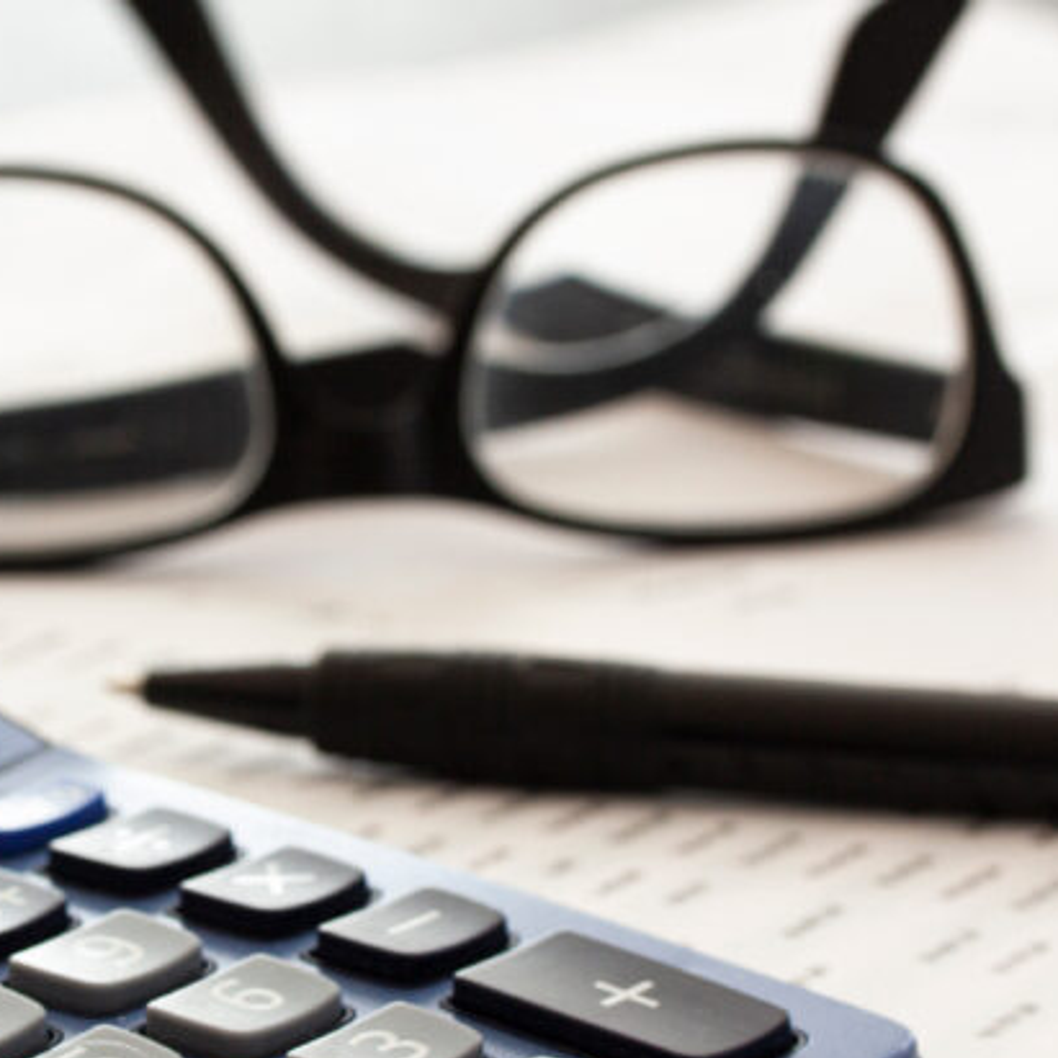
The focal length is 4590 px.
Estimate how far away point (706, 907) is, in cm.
39.5
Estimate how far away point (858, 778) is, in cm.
41.0
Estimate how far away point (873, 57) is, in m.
0.534
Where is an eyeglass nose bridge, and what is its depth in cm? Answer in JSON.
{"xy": [361, 426], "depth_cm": 50.2}
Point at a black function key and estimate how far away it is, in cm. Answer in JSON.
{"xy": [626, 1010], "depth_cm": 33.4}
